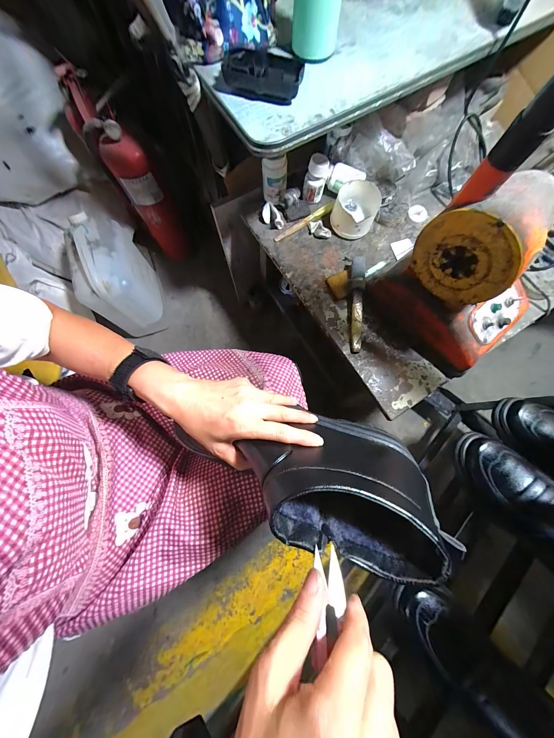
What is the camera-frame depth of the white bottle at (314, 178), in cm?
51.3
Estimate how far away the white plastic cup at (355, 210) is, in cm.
51.3
